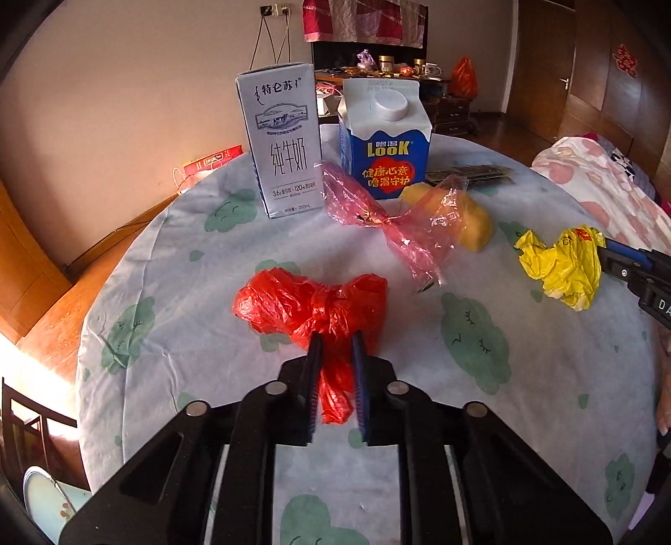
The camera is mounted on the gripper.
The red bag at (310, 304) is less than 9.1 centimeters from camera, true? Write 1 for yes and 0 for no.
0
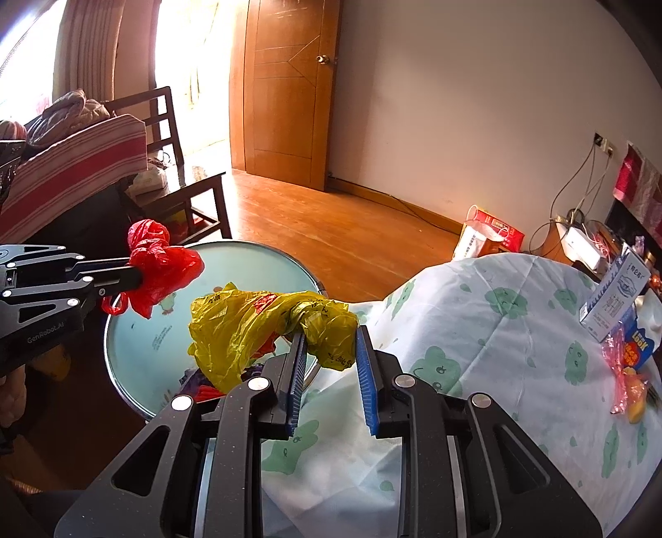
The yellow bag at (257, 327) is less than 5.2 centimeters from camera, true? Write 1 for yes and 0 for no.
0
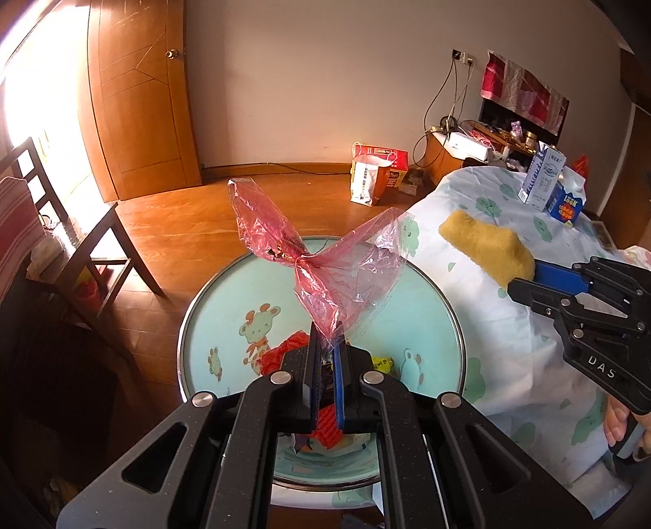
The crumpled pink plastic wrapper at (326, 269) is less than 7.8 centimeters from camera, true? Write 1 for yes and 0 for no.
0
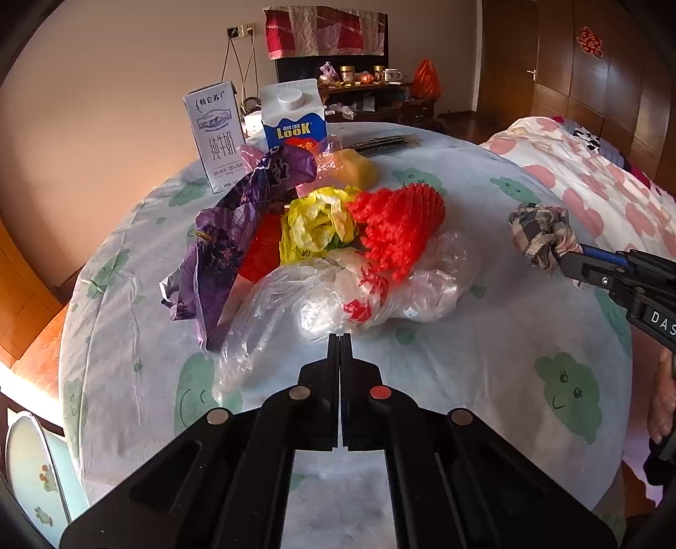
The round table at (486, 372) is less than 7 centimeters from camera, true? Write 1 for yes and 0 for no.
0
